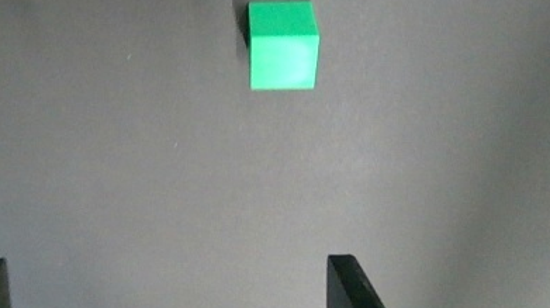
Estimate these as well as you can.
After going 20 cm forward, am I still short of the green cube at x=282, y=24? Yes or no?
No.
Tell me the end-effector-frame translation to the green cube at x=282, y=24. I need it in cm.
Right: 5.1 cm, up: 8.4 cm, forward: 13.4 cm.
